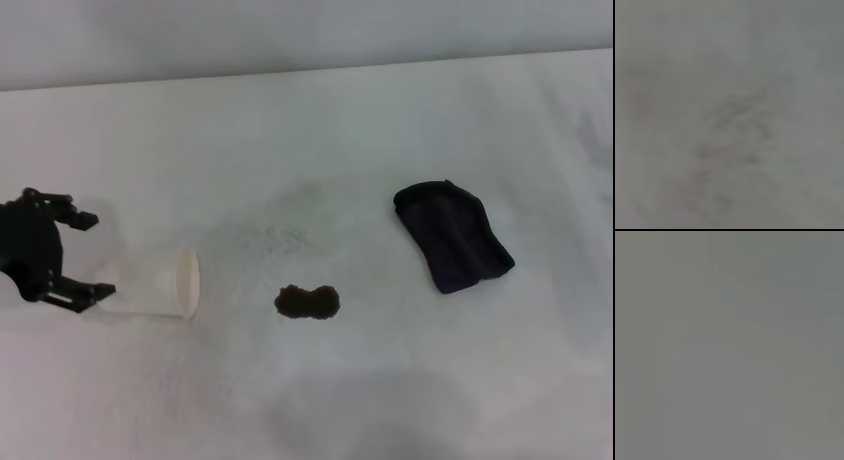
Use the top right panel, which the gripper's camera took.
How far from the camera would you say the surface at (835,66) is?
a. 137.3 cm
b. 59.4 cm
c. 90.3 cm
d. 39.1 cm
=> d
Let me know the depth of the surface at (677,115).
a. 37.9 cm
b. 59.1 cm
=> a
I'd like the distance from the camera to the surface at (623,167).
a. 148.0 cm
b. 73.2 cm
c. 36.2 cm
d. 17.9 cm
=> c
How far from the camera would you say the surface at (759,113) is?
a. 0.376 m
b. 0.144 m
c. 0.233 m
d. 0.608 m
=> a
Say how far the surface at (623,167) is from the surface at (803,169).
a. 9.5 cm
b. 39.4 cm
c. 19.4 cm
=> a
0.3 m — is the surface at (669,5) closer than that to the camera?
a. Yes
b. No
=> b
